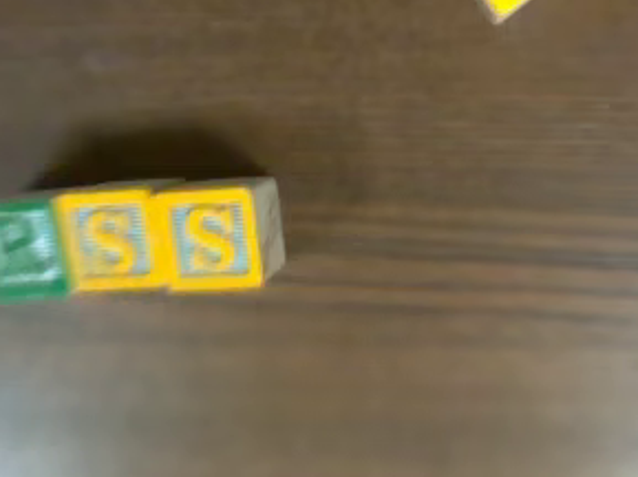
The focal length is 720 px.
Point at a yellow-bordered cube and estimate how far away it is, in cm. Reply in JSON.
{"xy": [111, 226], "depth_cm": 21.6}
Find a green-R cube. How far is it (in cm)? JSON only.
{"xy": [14, 230], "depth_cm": 21.9}
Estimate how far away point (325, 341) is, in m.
0.259
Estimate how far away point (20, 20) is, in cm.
22.6
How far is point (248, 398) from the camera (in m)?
0.269
